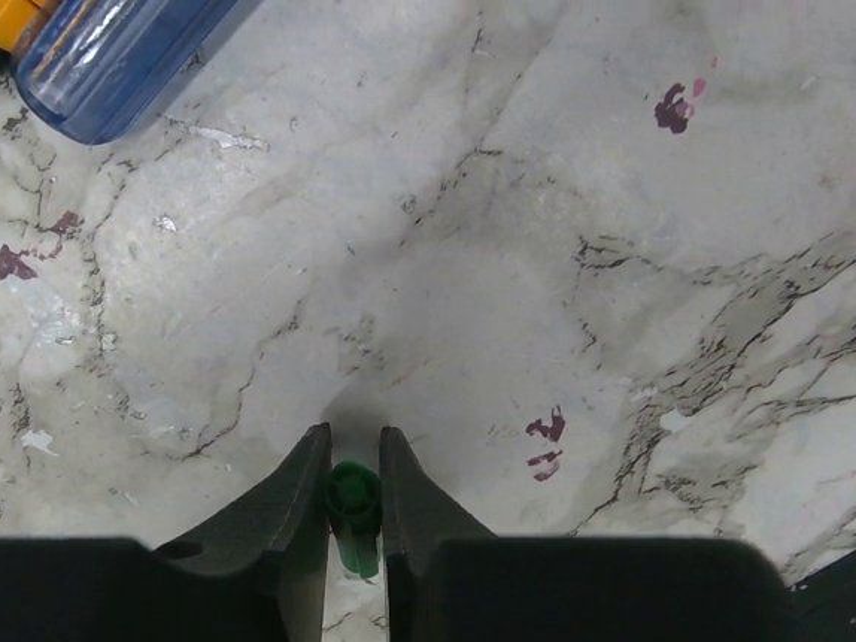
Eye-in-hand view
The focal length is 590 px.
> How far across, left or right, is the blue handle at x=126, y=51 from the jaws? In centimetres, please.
left 4.1 centimetres
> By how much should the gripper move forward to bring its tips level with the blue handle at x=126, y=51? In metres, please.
about 0.032 metres
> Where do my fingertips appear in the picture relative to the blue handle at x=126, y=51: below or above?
below
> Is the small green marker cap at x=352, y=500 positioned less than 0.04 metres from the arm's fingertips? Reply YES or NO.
YES
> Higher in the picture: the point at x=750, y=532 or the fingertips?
the fingertips
